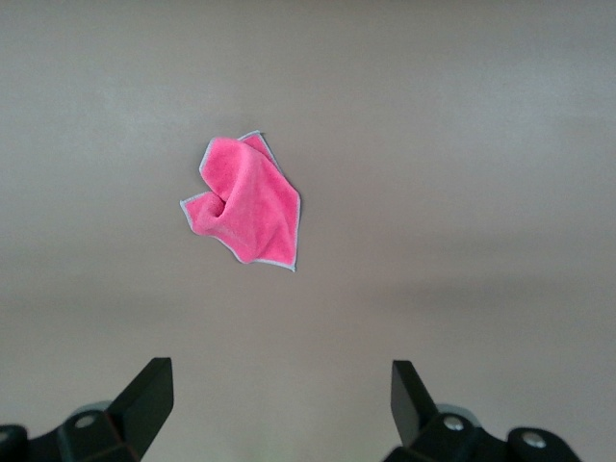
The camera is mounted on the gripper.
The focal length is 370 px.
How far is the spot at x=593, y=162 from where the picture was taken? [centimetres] About 56.3 centimetres from the camera.
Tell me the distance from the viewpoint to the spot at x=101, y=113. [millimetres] 552 millimetres, roughly.
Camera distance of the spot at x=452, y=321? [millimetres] The camera is 613 millimetres from the spot at x=452, y=321.
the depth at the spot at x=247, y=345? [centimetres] Roughly 62.1 centimetres.
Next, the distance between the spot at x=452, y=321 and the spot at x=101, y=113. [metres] My estimate is 0.640 metres.
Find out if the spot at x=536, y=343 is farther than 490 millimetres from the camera Yes
